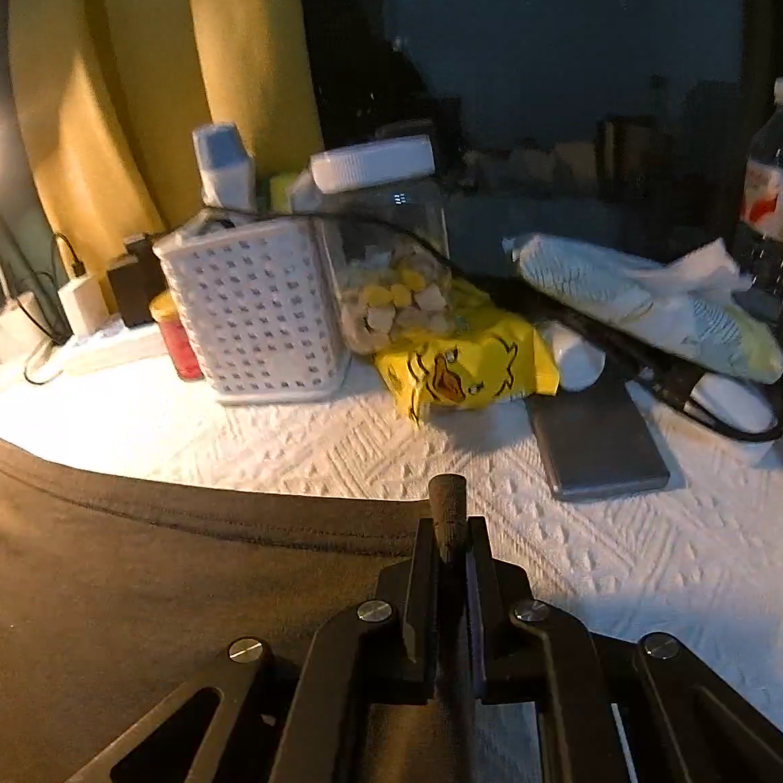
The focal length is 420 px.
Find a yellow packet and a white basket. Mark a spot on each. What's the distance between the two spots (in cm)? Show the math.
Yellow packet: at (494, 356), depth ≈ 21.8 cm
White basket: at (252, 288), depth ≈ 20.2 cm
Offset in the image plane ≈ 13.6 cm
Depth offset = 21.8 - 20.2 = 1.6 cm
Total distance = √(offset in the image plane² + depth offset²) = √(13.6² + 1.6²) = 13.7 cm
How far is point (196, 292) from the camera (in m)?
0.200
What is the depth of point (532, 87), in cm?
36.6
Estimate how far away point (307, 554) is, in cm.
13.2
